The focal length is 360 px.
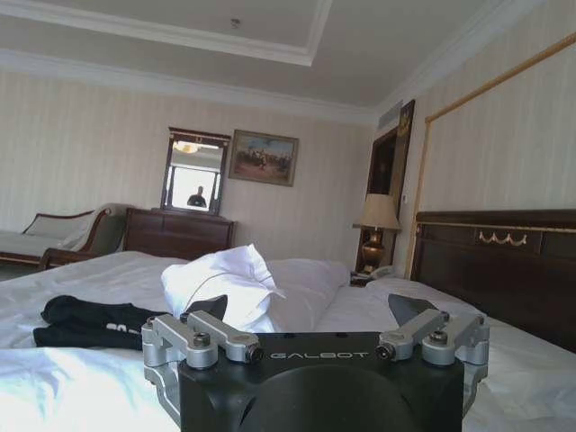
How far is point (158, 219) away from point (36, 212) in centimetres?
161.4

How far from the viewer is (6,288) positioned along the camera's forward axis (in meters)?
1.176

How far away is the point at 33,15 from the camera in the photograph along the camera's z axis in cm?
319.1

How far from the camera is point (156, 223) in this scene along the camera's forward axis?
382.1cm

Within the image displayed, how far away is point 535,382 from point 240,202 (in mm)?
3688

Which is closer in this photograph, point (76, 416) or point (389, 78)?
point (76, 416)

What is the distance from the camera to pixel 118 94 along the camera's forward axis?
4.212 metres

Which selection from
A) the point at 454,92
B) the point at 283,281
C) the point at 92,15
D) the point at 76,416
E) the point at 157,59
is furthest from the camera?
the point at 157,59

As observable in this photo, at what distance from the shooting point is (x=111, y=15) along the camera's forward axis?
3.188 m

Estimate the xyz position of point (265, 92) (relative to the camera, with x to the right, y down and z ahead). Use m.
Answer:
(-0.301, -1.567, 4.314)

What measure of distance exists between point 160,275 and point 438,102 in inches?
95.30

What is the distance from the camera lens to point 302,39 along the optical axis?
124.80 inches

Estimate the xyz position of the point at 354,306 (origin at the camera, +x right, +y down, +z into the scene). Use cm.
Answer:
(35.0, 46.6, 193.0)

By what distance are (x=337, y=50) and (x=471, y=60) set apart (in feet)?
3.760

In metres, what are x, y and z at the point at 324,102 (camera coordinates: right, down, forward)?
(0.429, -1.468, 4.380)

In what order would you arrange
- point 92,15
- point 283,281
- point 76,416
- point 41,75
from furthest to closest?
point 41,75 → point 92,15 → point 283,281 → point 76,416

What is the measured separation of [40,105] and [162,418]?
4703mm

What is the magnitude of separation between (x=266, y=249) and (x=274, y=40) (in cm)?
231.4

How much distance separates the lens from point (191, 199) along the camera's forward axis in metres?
4.289

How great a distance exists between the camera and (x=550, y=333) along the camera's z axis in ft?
4.644

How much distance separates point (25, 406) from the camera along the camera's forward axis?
69.4 cm

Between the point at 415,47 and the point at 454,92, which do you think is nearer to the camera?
the point at 454,92

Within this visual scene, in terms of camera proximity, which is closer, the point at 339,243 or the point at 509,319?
the point at 509,319
